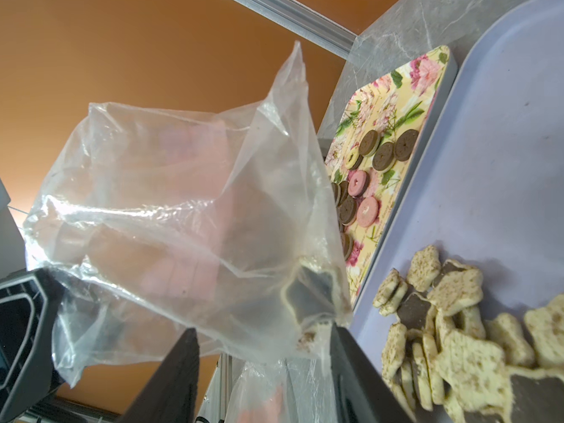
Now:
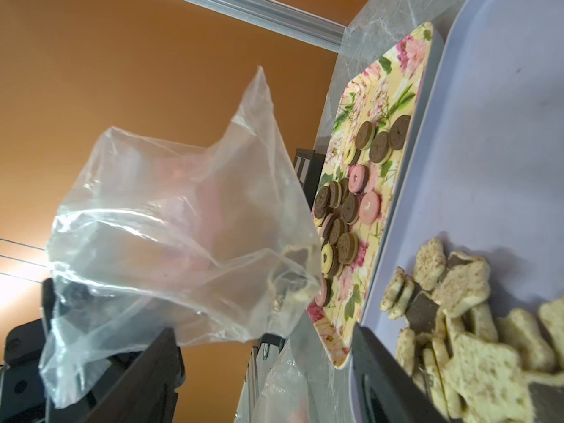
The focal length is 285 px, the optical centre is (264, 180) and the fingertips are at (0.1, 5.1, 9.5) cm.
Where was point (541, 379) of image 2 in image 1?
[522, 372]
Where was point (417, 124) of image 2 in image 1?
[425, 140]
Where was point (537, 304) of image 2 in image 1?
[522, 311]
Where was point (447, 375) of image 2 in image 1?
[436, 365]
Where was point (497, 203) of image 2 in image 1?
[494, 220]
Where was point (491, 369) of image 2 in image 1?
[478, 362]
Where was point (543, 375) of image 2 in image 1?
[524, 369]
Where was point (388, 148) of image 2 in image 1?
[392, 158]
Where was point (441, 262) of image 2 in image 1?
[436, 267]
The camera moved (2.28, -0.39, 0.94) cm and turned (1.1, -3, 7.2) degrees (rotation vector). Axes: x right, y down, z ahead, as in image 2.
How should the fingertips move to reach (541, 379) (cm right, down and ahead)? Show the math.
Match in image 1: (522, 372)
Lens distortion: small
Corrected for the turn = (522, 372) rotated by (-1.1, 3, -7.2) degrees = (579, 353)
Disparity in x = 579 - 541 = 38 px
Pixels from centre = 579 - 264 = 315 px
Depth = (focal length * move right - pixels from centre * move ahead) / disparity = (285 * 2.28 - 315 * 0.94) / 38 = (649.8 - 296.1) / 38 = 353.7 / 38 = 9.3 cm
Right of the camera: about 9.1 cm
Down from the camera: about 6.1 cm
From the fingertips = (right, down, depth) - fingertips = (9.1, 6.1, 9.3) - (0.1, 5.1, 9.5) = (9.0, 1.0, -0.2) cm
Between the fingers? no
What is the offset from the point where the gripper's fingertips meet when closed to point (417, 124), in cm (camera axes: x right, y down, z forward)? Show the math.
Match in image 1: (425, 140)
Lens distortion: small
Corrected for the turn = (425, 140) rotated by (-1.1, 3, -7.2) degrees = (438, 123)
Disparity in x = 438 - 417 = 21 px
Pixels from centre = 438 - 264 = 174 px
Depth = (focal length * move right - pixels from centre * move ahead) / disparity = (285 * 2.28 - 174 * 0.94) / 21 = (649.8 - 163.56) / 21 = 486.24 / 21 = 23.2 cm
Right of the camera: about 12.6 cm
Down from the camera: about -4.2 cm
From the fingertips = (right, down, depth) - fingertips = (12.6, -4.2, 23.2) - (0.1, 5.1, 9.5) = (12.5, -9.3, 13.7) cm
Between the fingers? no
